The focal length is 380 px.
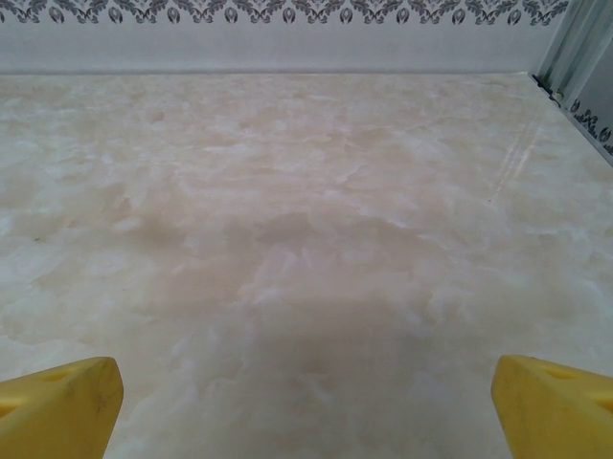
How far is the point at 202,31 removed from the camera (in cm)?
39.5

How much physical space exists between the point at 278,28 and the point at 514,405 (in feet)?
1.35

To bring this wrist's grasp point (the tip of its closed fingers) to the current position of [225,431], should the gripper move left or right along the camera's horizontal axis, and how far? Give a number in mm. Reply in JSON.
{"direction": "left", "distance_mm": 36}

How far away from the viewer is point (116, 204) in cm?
25.7

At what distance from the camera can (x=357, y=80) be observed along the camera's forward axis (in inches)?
15.05

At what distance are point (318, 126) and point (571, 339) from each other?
23.5 cm

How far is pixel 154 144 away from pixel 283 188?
119mm

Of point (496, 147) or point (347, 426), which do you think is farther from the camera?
point (496, 147)

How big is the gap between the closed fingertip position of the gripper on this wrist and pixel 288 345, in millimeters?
100

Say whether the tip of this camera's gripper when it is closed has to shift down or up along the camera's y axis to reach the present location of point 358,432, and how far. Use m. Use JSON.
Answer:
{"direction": "down", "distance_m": 0.052}

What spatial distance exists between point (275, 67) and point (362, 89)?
11.0 centimetres

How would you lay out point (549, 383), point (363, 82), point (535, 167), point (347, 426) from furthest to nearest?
point (363, 82), point (535, 167), point (347, 426), point (549, 383)

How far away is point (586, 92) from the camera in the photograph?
40.9cm

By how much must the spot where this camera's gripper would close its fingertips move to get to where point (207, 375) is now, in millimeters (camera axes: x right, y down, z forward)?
(-48, 33, 86)

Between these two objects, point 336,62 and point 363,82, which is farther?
point 336,62

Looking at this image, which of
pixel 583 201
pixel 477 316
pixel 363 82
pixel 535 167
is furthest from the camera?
pixel 363 82

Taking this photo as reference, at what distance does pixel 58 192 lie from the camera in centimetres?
26.4

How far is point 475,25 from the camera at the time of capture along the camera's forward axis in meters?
0.40

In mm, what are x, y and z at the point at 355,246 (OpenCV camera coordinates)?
(31, 8, 235)

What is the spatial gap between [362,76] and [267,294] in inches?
10.98

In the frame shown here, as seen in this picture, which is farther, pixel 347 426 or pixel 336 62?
pixel 336 62

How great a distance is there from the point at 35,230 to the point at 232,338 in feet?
0.51

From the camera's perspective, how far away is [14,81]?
371 millimetres

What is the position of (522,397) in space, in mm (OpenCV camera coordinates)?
(48, 36, 82)

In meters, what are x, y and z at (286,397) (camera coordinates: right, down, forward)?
(-0.009, 0.076, 0.173)

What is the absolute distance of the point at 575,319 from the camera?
202mm

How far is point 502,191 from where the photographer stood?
27.2 centimetres
